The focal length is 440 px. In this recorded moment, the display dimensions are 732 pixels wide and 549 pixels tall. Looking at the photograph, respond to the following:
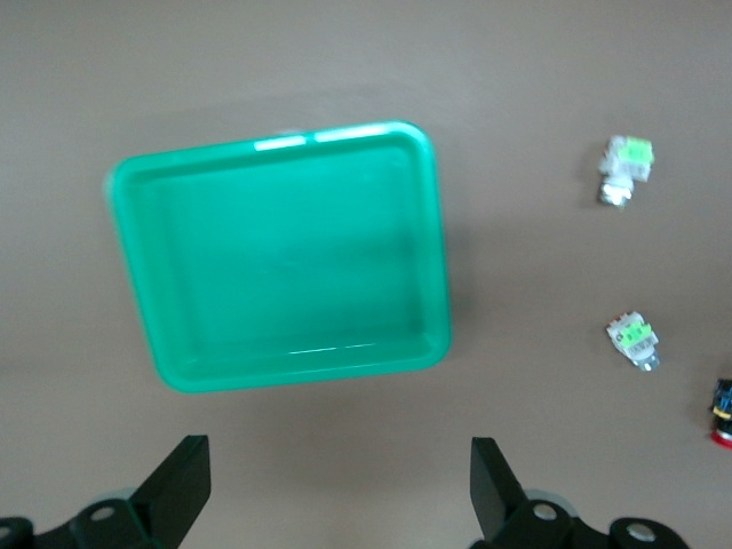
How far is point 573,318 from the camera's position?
507 mm

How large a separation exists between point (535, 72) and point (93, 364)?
23.62 inches

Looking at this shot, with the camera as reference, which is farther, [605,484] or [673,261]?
[605,484]

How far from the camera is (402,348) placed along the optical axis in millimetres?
510

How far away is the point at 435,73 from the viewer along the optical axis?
1.435 ft

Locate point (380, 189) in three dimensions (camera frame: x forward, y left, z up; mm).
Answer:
(470, -11, 95)

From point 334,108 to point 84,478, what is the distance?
57.9 cm

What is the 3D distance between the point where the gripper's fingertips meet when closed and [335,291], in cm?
34.4

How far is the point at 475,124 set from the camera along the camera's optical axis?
0.45 m

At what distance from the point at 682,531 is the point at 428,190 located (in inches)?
22.63

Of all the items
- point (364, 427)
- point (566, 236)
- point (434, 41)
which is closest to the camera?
point (434, 41)

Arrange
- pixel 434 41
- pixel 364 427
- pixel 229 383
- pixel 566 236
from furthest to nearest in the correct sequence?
pixel 364 427 → pixel 229 383 → pixel 566 236 → pixel 434 41

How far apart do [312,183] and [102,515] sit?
40.0 cm

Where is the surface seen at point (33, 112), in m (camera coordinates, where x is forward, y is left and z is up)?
(0.458, 0.350, 0.174)

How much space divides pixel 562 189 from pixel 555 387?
0.773 feet

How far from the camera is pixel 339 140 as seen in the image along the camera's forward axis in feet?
1.45

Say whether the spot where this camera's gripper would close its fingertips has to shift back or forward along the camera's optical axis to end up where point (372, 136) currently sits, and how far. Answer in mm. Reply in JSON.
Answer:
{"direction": "forward", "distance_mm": 276}

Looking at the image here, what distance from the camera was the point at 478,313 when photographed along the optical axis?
50.8 centimetres

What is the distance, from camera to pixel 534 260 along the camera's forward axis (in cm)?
48.9

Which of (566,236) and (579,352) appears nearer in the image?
(566,236)

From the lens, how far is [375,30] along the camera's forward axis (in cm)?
42.8

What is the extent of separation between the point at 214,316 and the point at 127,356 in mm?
126

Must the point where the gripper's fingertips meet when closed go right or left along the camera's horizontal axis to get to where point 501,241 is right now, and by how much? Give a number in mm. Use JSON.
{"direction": "right", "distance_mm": 154}

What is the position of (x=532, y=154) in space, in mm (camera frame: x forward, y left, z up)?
(457, -168, 129)

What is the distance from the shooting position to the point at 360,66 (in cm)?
43.7

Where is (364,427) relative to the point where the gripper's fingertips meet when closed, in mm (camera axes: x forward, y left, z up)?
(390, -4, -123)

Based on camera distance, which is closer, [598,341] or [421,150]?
[421,150]
